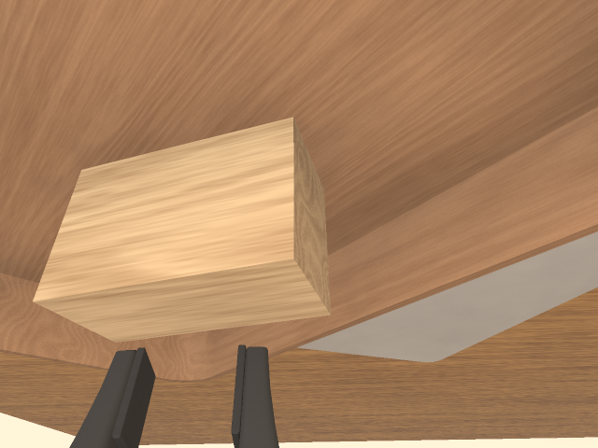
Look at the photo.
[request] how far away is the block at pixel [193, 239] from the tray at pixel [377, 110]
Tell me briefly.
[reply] 6.6 cm or so.
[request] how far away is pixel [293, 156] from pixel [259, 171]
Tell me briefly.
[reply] 1.1 cm or so.
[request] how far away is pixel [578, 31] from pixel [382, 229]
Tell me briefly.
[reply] 9.4 cm or so.
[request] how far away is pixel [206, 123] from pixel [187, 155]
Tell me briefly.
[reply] 1.2 cm or so.
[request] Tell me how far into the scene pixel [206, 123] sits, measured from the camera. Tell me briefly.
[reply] 13.2 cm or so.
